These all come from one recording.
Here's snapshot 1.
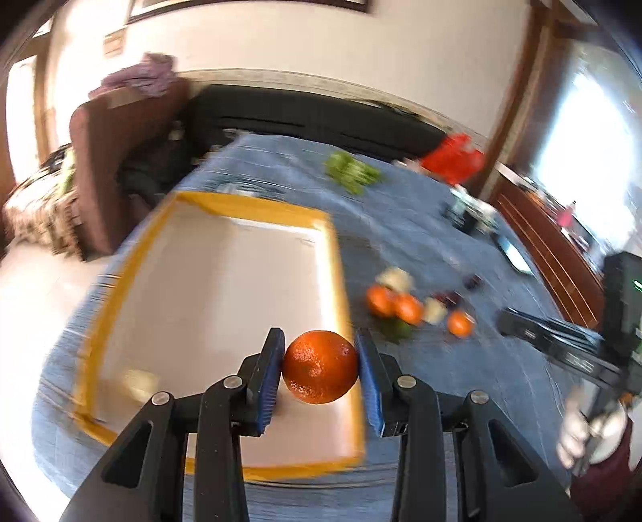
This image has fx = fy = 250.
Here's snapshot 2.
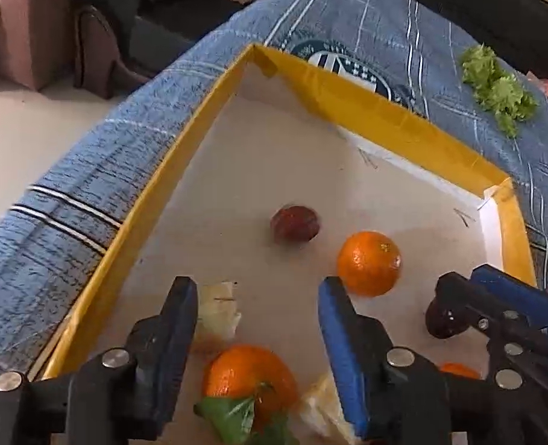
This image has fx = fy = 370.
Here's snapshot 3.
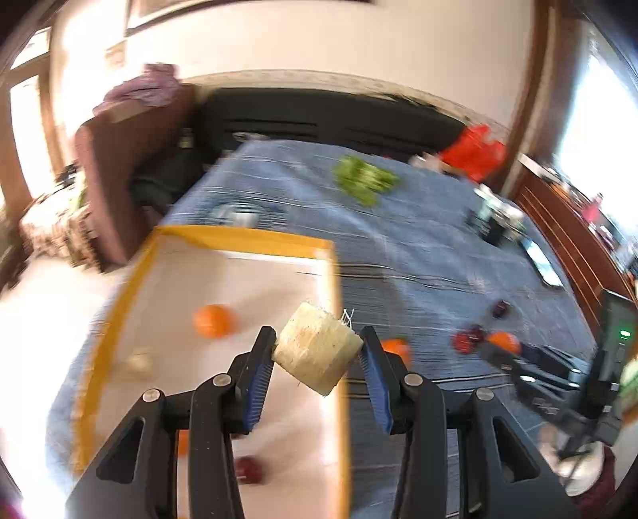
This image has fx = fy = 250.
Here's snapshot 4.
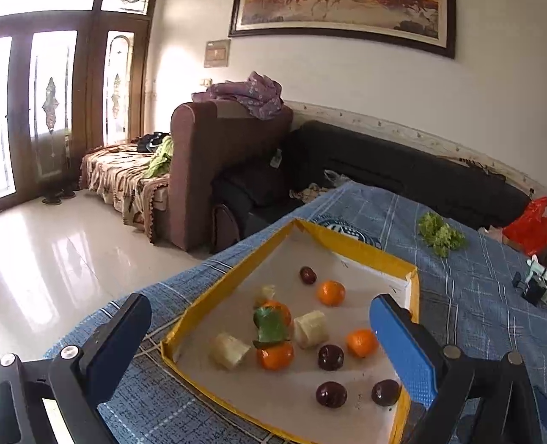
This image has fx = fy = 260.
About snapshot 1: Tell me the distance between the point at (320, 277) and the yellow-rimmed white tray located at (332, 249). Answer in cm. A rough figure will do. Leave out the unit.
4
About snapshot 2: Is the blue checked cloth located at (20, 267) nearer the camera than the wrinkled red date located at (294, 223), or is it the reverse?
blue checked cloth
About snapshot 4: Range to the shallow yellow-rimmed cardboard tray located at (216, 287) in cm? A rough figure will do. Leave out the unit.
27
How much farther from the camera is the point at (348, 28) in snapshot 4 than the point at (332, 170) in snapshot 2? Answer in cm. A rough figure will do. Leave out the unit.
122
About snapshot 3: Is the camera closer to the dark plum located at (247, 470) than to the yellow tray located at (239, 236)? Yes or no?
yes
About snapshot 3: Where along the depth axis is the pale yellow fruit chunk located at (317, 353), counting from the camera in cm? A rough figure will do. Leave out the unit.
10
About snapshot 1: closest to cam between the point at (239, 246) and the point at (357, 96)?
point at (239, 246)
